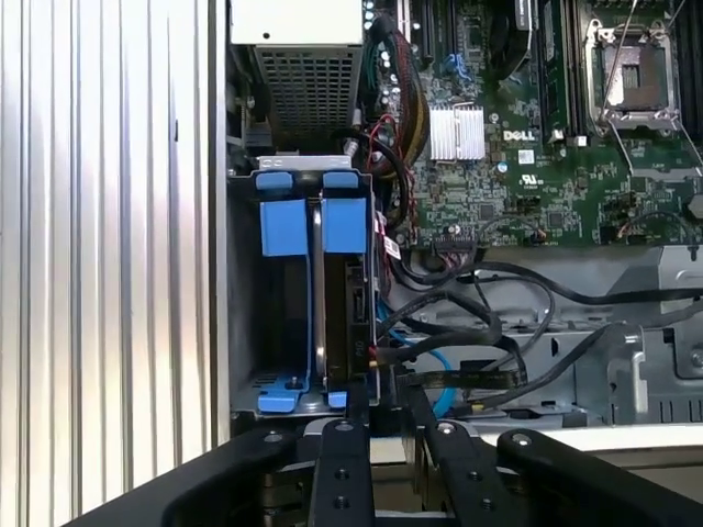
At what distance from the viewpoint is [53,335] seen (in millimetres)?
347

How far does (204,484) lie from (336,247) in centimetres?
13.4

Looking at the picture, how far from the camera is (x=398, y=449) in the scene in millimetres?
188

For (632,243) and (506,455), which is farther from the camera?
(632,243)

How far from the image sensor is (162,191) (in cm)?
36.2

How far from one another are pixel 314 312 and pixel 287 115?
14.0 centimetres

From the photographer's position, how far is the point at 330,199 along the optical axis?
20.7cm

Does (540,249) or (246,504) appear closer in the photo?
(246,504)

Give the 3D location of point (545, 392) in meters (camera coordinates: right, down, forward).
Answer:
(0.118, 0.078, 0.262)

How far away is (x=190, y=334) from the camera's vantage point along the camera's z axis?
35.6 cm

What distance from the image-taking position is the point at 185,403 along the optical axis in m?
0.353

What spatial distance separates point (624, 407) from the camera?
214 mm

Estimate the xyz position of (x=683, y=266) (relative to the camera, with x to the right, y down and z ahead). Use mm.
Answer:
(210, 0, 270)

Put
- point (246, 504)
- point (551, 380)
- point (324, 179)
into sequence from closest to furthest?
point (246, 504) < point (324, 179) < point (551, 380)

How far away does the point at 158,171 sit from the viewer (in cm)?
36.3

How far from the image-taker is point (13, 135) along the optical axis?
1.159 feet

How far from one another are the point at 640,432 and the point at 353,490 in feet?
0.584

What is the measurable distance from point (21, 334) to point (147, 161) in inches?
6.81

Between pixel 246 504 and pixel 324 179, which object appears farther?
pixel 324 179

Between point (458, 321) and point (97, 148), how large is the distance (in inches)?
13.20

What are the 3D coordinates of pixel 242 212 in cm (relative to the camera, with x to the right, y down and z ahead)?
(-5.7, -2.8, 22.1)

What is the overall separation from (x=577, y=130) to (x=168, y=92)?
1.119ft

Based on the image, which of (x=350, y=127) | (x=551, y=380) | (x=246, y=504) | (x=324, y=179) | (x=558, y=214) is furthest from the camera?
(x=558, y=214)
